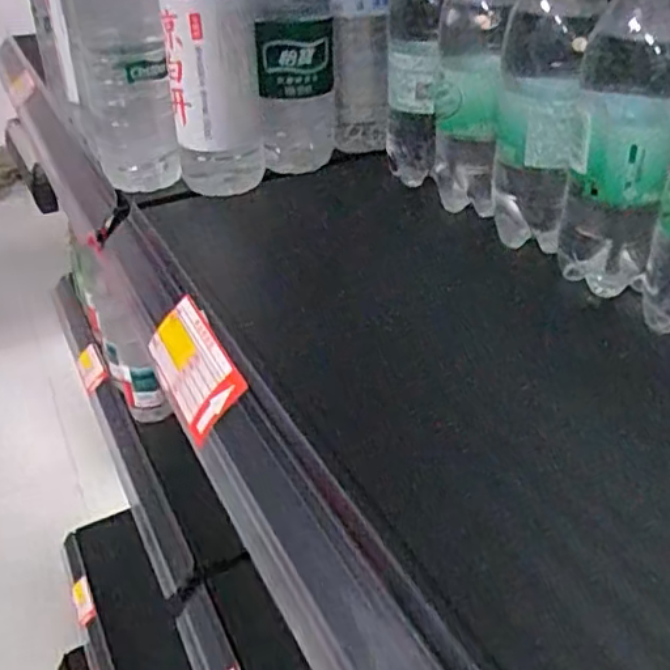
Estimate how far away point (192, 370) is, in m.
0.37
